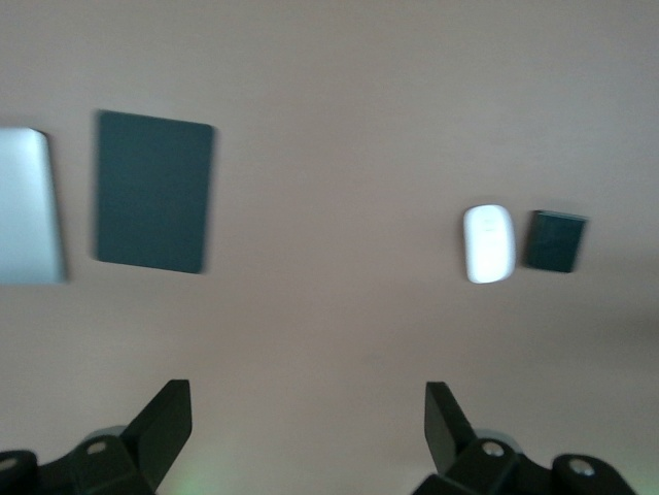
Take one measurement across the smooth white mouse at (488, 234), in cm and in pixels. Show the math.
Real span ~ 10.9 cm
Opposite edges: (487, 205), (492, 282)
Span in pixels = sqrt((492 - 487)**2 + (282 - 205)**2) = 77 px
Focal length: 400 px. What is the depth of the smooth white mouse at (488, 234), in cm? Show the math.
Depth = focal length * real span / span in pixels = 400 * 10.9 / 77 = 56.6 cm
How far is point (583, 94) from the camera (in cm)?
54.6
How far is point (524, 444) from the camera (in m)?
0.65
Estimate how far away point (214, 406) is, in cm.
62.1
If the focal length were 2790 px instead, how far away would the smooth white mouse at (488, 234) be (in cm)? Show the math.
Depth = focal length * real span / span in pixels = 2790 * 10.9 / 77 = 394.9 cm
